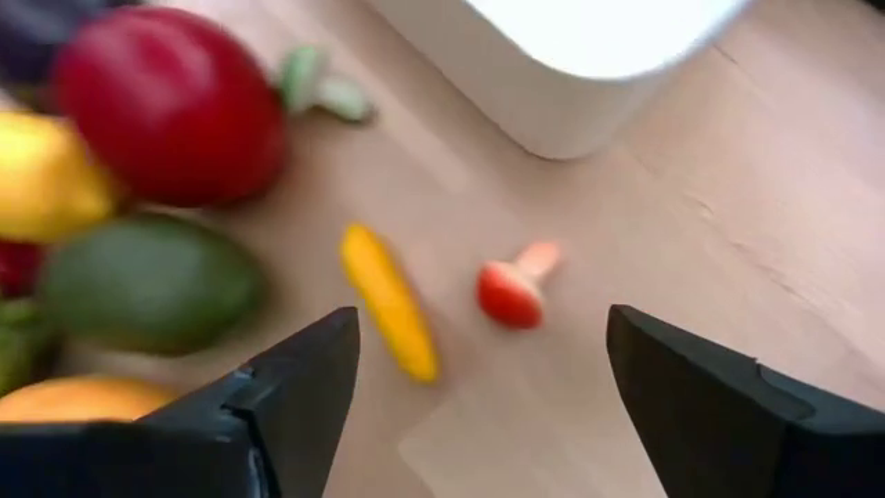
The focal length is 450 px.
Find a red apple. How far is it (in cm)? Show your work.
Pixel: (173, 103)
Endpoints: (112, 169), (238, 43)
Span in pixels = sqrt((238 - 112)^2 + (169 - 43)^2) = 178 px
True span ≈ 6.1 cm
Distance from the camera = focal length * true span / span in pixels = 450 * 6.1 / 178 = 15.4 cm
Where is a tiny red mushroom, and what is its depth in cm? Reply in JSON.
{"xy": [515, 292], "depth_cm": 15.4}
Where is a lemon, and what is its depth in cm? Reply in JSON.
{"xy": [42, 181], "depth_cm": 16.4}
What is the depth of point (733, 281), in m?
0.161
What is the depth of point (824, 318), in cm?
15.5
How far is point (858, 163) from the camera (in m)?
0.161
